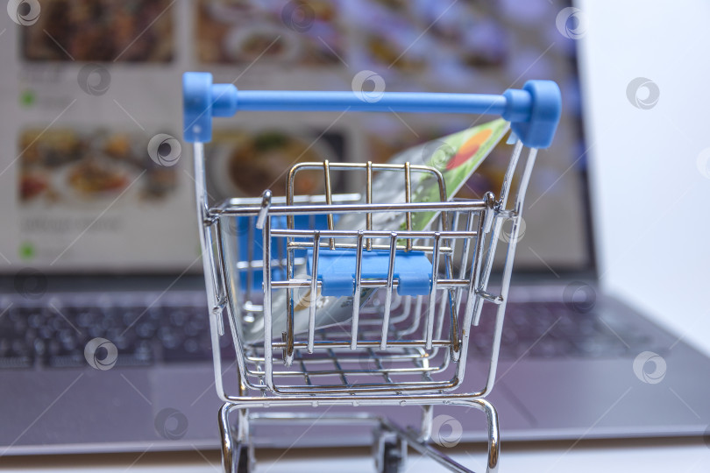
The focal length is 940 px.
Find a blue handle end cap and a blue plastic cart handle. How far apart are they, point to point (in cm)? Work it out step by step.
Blue handle end cap: pixel (204, 104), depth ~ 19.8 cm
Blue plastic cart handle: pixel (511, 106), depth ~ 20.6 cm
Offset across the image ~ 6.6 cm
Depth offset = 20.6 - 19.8 = 0.8 cm
Total distance = sqrt(offset across the image**2 + depth offset**2) = sqrt(6.6**2 + 0.8**2) = 6.6 cm
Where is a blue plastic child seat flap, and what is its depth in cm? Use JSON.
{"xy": [372, 269], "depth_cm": 21.6}
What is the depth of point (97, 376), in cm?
28.8
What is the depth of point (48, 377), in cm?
28.5
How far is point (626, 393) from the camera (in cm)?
28.0
